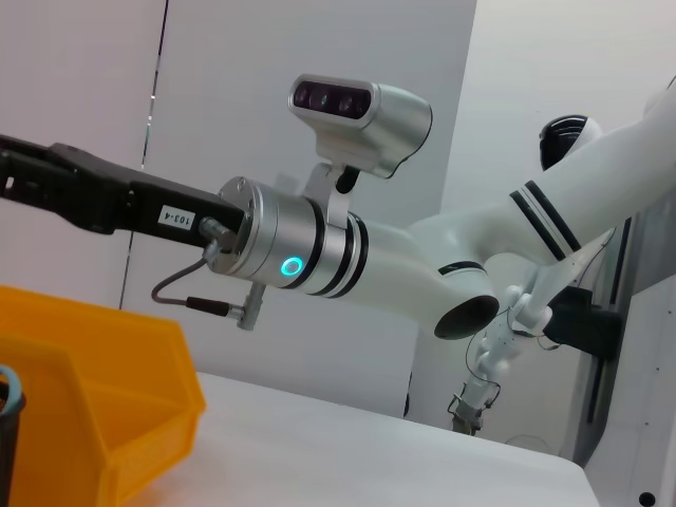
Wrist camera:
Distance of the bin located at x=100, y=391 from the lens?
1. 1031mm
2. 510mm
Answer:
2
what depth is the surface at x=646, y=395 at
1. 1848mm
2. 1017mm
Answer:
1
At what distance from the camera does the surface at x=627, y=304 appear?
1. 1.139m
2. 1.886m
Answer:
2
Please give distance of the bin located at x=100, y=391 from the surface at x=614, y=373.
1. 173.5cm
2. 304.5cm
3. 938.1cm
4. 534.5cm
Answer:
1
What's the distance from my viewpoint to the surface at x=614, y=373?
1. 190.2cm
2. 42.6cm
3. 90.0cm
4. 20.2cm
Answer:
1
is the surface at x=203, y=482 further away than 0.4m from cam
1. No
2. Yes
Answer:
2
